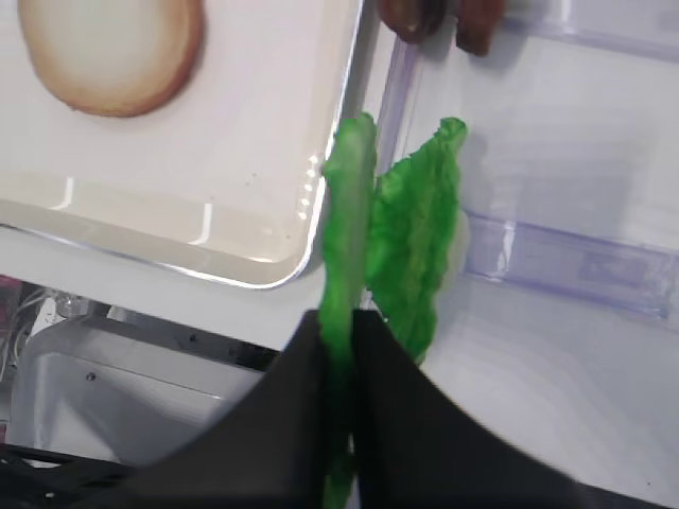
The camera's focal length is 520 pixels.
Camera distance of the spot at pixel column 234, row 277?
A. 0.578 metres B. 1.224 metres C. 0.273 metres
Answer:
C
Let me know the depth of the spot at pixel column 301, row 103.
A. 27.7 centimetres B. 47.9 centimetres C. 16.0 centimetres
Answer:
A
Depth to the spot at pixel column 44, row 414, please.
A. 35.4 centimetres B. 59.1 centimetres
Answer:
B
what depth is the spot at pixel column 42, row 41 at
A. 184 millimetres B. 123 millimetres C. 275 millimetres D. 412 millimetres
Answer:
C
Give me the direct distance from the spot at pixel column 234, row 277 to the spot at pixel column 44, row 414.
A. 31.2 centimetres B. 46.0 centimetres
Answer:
B
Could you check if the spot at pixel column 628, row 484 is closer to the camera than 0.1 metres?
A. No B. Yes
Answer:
A
